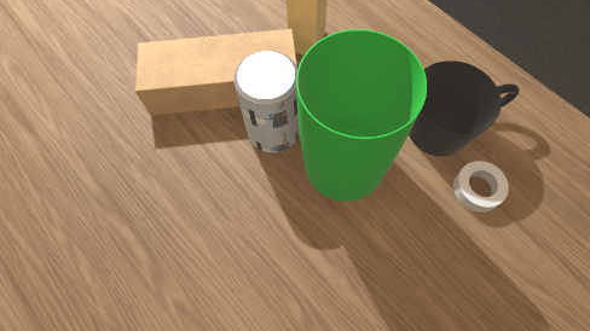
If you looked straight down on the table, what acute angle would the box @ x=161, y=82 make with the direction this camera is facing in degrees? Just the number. 87
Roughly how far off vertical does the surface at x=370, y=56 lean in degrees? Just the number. 1
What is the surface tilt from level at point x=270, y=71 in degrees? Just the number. 0
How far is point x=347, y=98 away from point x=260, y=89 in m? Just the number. 0.108
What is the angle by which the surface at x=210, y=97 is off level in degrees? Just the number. 90
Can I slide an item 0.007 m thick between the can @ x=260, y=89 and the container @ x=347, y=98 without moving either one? Yes
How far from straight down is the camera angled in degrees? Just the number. 23
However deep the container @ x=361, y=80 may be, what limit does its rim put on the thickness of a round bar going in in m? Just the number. 0.106
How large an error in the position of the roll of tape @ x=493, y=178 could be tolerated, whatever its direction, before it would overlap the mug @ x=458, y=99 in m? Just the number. 0.019
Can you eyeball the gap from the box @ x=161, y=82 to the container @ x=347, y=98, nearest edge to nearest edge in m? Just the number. 0.053
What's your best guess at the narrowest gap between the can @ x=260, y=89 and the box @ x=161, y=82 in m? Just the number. 0.005
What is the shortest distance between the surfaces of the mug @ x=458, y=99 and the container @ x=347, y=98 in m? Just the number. 0.028
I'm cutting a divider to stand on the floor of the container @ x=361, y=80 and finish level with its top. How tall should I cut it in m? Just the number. 0.173
